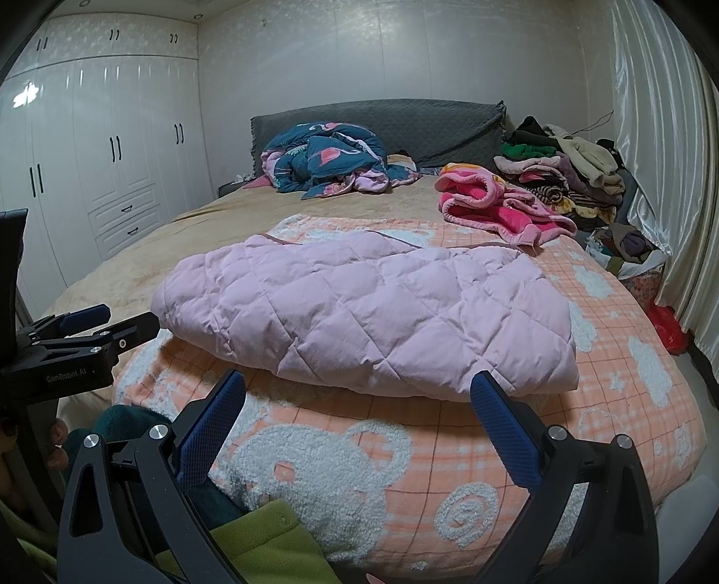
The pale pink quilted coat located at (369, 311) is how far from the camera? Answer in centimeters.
Estimated at 29 cm.
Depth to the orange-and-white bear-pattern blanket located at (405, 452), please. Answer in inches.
About 10 in from the camera.
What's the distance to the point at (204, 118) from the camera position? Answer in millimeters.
2302 mm, roughly.
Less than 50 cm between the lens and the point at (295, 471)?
Yes
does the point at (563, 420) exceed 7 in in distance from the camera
Yes
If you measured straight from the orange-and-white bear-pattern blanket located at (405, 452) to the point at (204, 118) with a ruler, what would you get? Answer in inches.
135 in or so.
